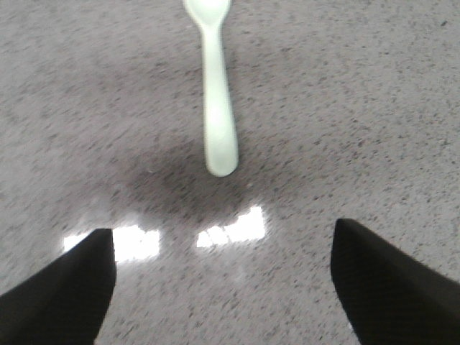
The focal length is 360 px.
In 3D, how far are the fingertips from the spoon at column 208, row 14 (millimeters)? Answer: 186
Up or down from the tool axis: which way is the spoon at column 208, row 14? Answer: up
